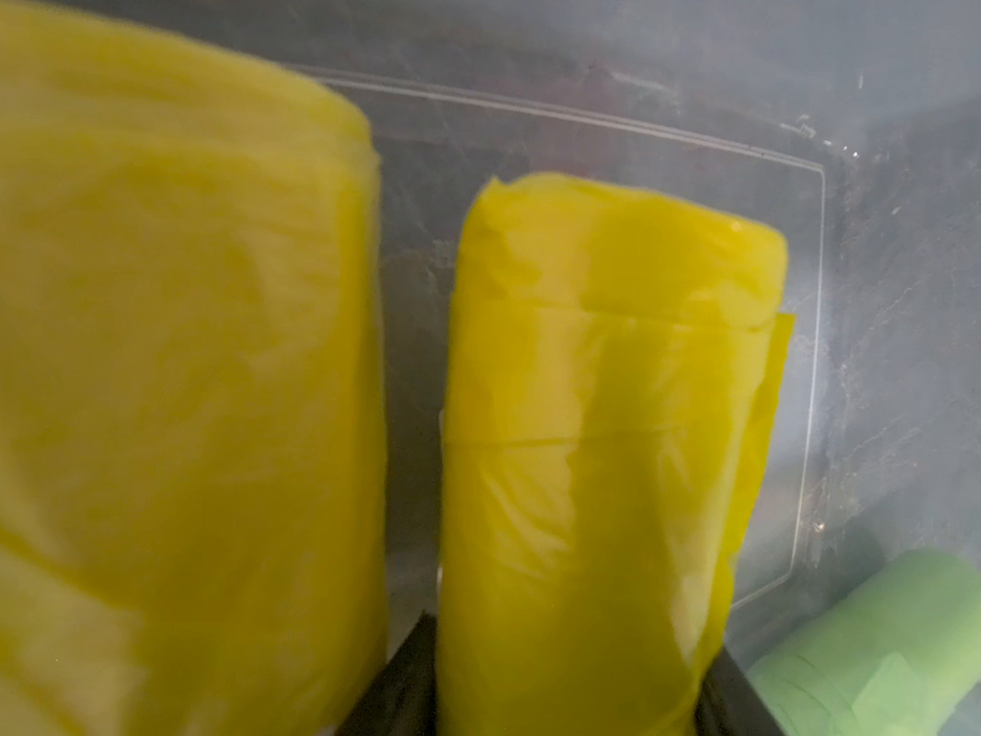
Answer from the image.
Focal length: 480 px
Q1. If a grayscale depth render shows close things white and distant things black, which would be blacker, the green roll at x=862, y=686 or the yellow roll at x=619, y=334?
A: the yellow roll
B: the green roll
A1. B

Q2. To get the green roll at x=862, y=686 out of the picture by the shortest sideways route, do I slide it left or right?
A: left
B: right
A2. B

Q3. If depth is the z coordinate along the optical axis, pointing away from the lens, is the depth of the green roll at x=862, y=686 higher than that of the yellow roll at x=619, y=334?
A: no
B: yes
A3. B

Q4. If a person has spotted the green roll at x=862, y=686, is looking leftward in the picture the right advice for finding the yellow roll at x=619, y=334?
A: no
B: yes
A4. B

